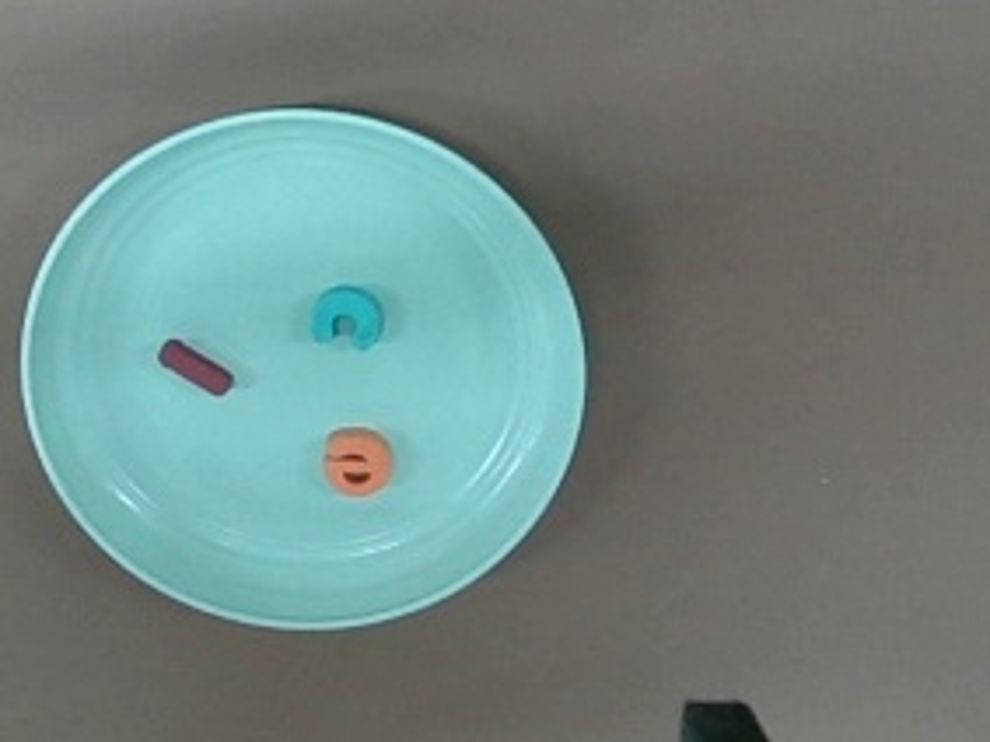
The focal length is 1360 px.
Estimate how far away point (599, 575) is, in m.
0.526
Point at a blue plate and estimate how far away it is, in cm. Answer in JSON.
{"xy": [211, 243], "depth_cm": 48.2}
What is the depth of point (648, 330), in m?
0.496
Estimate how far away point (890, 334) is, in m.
0.495
